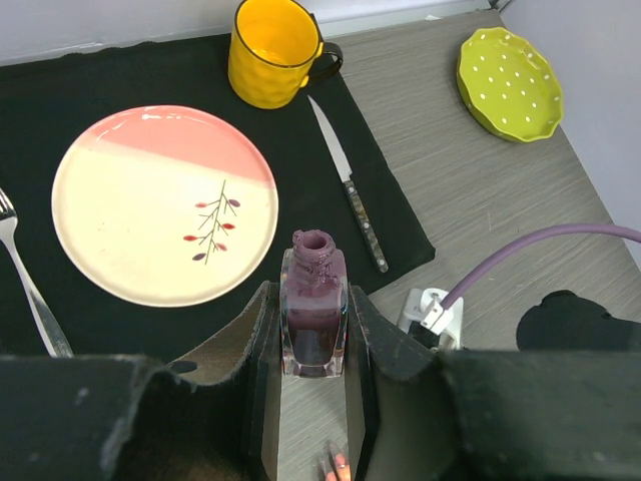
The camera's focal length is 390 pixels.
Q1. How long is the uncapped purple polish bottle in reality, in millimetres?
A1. 49

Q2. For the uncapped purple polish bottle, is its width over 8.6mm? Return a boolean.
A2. true

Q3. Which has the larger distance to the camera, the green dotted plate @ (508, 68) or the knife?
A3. green dotted plate

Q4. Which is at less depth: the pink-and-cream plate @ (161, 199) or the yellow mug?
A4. pink-and-cream plate

